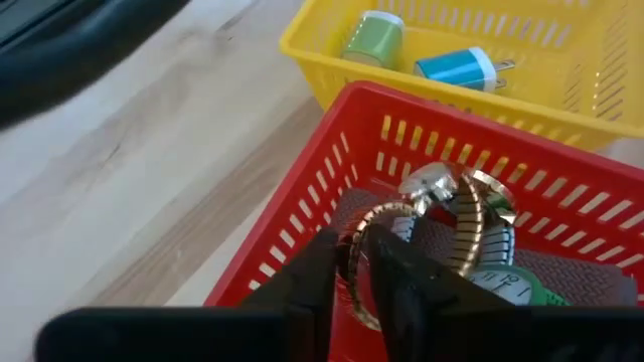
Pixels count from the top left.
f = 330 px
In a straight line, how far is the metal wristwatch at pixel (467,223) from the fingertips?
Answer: 1.6 inches.
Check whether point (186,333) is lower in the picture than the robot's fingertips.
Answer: Yes.
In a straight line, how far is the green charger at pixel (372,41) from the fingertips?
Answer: 4.9 inches.
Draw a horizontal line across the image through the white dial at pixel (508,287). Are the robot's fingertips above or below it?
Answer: Above.
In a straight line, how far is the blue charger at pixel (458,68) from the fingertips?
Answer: 4.5 inches.
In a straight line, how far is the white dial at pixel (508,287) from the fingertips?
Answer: 2.0 inches.
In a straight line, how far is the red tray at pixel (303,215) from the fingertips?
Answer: 1.2 inches.
